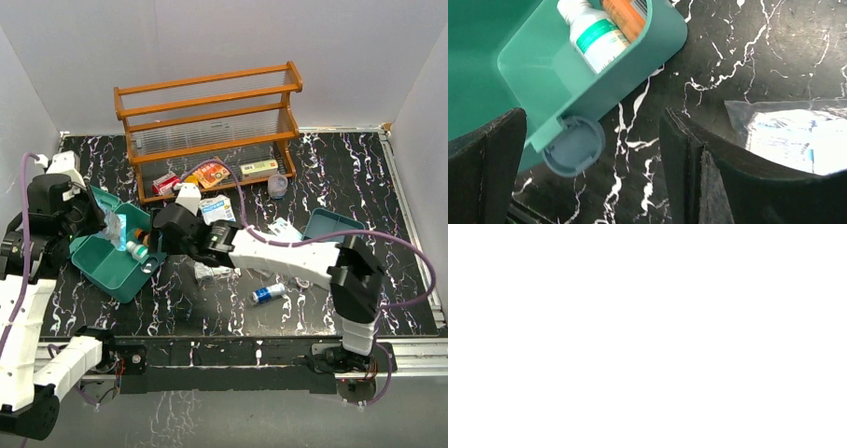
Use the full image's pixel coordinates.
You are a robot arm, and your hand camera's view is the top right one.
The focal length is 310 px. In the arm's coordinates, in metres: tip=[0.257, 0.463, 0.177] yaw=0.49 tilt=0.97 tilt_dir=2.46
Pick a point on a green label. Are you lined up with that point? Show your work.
Green label: pixel (593, 32)
Spot straight below the gripper: (677, 95)
Error right in the picture ~ -0.061 m
Error up in the picture ~ 0.055 m
Picture right, in the arm's axes = (cos(yaw), sin(yaw)) = (cos(0.49), sin(0.49)) = (0.882, 0.471)
Picture up, in the arm's axes = (-sin(yaw), cos(yaw)) = (-0.471, 0.882)
Move = error right * picture right + error up * picture up = -0.061 * (0.882, 0.471) + 0.055 * (-0.471, 0.882) = (-0.080, 0.020) m
Goal = tip + move = (0.257, 0.463) + (-0.080, 0.020) = (0.177, 0.483) m
Distance to move = sqrt((-0.080)**2 + 0.020**2) = 0.082 m
Lined up (within 0.02 m)? 0.082 >= 0.02, so no
